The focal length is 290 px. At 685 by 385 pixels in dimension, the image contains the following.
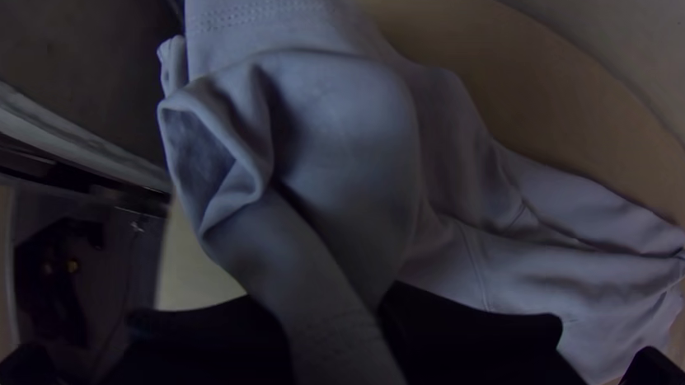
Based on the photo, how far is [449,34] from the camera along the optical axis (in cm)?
19.0

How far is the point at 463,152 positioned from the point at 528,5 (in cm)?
24.1

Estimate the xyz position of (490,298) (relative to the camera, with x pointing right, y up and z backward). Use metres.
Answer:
(0.080, -0.057, -0.132)

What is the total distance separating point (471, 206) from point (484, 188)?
1.3 cm

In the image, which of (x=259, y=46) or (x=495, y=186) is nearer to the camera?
(x=259, y=46)

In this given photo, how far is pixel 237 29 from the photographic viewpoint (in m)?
0.08

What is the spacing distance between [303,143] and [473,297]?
0.12 metres

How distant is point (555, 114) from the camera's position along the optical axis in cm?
18.6

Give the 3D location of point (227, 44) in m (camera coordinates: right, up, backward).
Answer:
(-0.036, 0.048, -0.077)

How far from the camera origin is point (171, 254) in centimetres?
15.0

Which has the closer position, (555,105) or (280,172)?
(280,172)

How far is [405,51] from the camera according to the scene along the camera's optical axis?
0.18 meters

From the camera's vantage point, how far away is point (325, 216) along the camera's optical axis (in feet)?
0.26

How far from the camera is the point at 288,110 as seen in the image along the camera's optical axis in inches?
3.17

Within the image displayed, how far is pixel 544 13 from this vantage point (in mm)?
207

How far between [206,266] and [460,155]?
0.506ft

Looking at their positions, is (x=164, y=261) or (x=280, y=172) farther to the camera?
(x=164, y=261)
